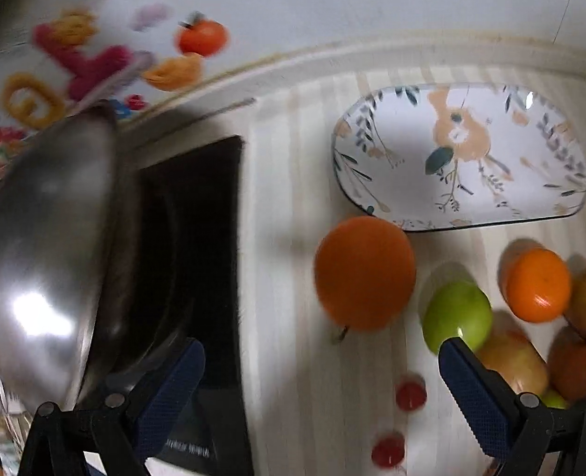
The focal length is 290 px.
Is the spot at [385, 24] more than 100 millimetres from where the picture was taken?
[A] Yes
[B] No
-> A
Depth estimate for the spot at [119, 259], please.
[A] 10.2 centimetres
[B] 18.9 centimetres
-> B
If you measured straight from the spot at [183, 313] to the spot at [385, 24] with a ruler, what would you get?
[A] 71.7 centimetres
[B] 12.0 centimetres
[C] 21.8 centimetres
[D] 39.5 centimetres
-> D
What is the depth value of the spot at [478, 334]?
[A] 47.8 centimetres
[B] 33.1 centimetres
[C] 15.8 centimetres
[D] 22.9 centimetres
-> C
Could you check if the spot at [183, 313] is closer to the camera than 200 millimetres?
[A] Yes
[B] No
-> B
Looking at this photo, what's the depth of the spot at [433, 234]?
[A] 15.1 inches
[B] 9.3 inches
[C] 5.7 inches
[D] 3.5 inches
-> B
